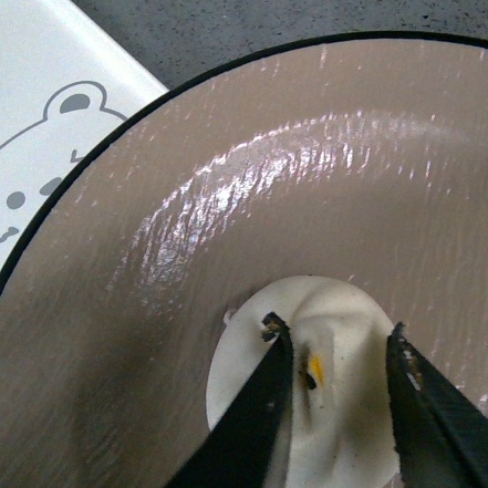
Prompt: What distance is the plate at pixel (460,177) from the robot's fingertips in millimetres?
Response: 81 mm

